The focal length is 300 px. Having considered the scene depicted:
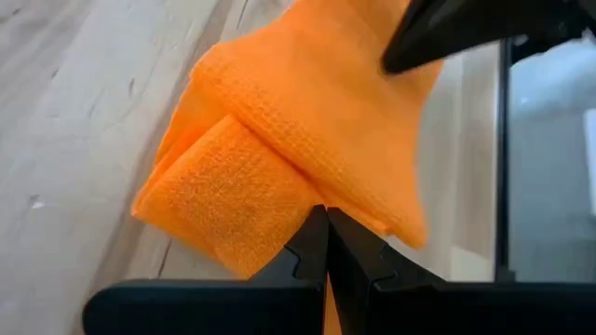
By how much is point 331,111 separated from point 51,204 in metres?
0.10

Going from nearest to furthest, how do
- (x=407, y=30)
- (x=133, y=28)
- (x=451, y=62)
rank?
(x=133, y=28), (x=407, y=30), (x=451, y=62)

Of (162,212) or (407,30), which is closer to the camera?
(162,212)

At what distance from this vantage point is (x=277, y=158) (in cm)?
11.2

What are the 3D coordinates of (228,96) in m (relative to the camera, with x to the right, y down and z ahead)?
(-0.025, -0.026, 0.105)

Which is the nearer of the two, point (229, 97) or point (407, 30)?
point (229, 97)

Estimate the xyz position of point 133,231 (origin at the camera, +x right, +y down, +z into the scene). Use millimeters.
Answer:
(-51, 19, 91)

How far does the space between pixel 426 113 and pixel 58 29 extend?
0.16 metres

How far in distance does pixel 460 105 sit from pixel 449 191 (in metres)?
0.06

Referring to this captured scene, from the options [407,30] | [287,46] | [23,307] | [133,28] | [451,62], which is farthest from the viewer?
[451,62]

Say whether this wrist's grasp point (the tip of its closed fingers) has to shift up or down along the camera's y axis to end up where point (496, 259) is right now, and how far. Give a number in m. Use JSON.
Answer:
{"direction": "down", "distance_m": 0.036}

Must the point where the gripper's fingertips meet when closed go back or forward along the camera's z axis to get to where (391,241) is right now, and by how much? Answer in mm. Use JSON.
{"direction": "forward", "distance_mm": 31}

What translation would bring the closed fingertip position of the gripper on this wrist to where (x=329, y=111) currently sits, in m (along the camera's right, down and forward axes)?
(0.002, -0.043, 0.015)

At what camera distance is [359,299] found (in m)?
0.07

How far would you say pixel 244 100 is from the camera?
10.6 centimetres

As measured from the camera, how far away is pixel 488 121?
0.20 metres

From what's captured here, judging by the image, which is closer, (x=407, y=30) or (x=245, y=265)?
(x=245, y=265)

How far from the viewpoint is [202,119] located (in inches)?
4.15

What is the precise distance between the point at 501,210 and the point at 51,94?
232 millimetres

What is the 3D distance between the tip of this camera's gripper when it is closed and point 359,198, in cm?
1.8

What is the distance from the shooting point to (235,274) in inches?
4.14

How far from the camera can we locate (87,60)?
0.296 feet

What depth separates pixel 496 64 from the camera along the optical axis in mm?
209

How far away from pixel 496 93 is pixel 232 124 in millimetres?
190

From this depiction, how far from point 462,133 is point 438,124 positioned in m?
0.02

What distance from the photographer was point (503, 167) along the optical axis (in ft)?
0.65

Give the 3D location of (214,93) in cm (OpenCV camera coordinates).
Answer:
(-3.0, -2.7, 10.5)
